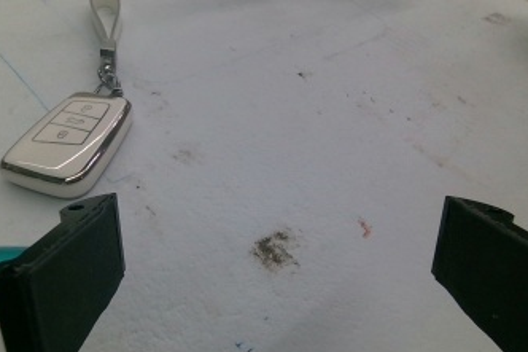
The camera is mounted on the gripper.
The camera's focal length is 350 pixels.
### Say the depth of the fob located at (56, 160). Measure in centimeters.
approx. 15.8 centimeters

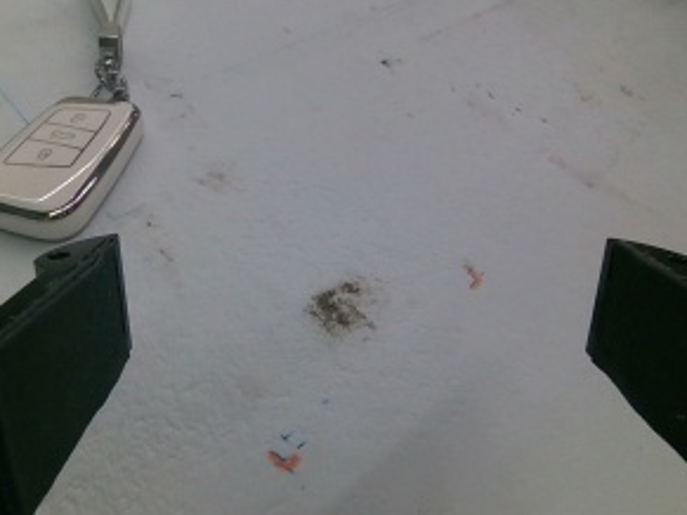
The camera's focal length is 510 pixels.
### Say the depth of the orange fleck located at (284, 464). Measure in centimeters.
approx. 14.4 centimeters

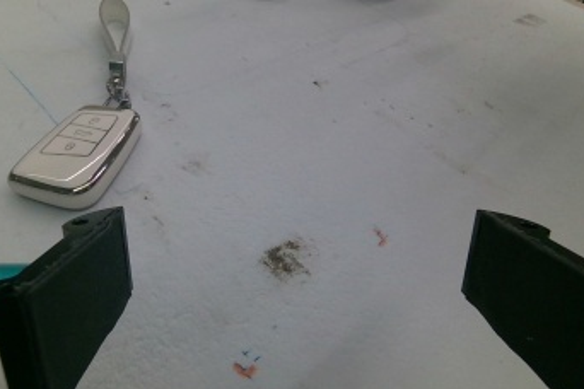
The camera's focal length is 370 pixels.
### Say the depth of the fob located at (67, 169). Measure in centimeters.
approx. 17.1 centimeters

